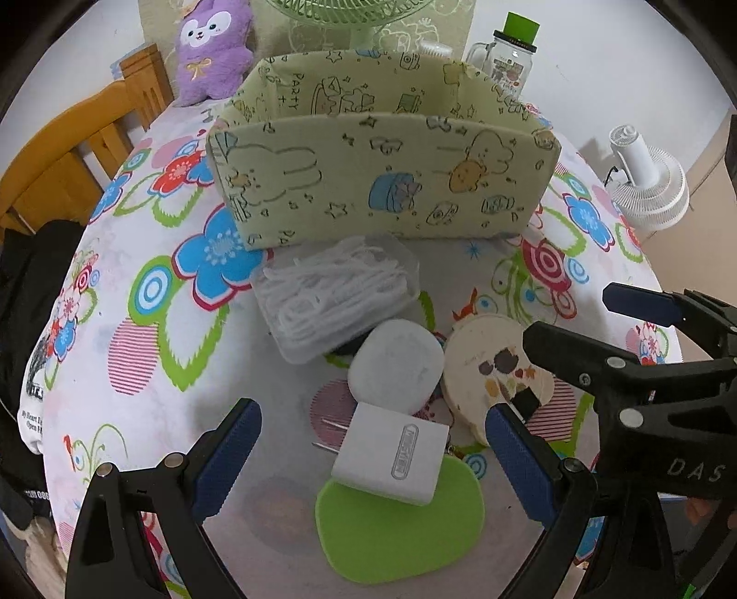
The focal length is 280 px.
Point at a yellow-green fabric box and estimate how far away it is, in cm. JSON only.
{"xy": [383, 184], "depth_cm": 14.2}
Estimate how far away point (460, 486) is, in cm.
13.2
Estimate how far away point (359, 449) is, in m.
0.12
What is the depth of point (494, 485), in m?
0.14
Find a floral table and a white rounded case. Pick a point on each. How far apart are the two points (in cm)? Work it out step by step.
Floral table: at (152, 360), depth ~ 14.7 cm
White rounded case: at (396, 369), depth ~ 14.2 cm
Difference across the image ~ 16.0 cm
Depth difference = 14.7 - 14.2 = 0.5 cm
Distance = sqrt(difference across the image**2 + depth difference**2) = sqrt(16.0**2 + 0.5**2) = 16.0 cm
